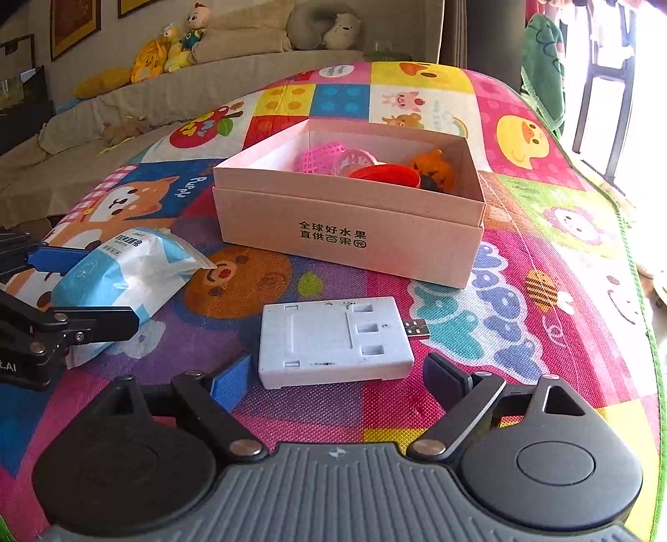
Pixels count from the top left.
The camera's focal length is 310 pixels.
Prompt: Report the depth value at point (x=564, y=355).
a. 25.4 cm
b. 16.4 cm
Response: b

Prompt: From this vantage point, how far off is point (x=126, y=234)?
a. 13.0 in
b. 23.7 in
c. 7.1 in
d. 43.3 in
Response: c

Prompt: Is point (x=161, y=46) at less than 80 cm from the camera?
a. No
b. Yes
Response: a

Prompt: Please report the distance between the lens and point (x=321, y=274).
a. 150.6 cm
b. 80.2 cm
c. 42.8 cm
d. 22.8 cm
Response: d

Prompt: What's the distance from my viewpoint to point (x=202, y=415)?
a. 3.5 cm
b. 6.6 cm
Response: b

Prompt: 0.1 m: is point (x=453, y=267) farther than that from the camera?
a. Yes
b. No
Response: a

